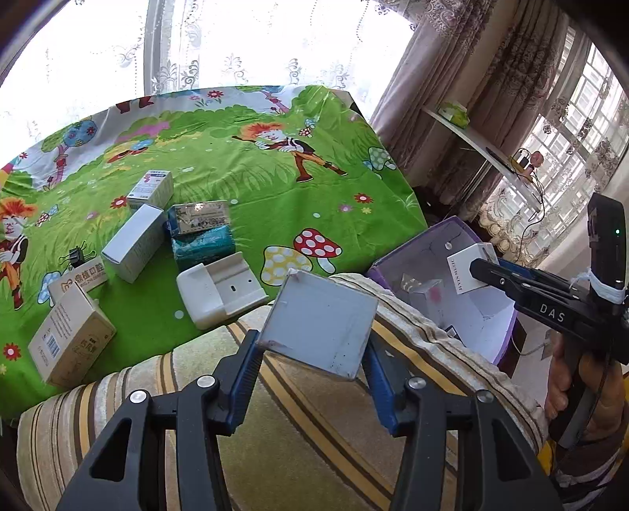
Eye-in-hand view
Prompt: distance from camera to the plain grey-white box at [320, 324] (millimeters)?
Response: 100 mm

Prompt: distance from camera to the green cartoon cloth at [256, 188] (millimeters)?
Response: 353 mm

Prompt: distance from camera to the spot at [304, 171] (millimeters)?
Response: 410 mm

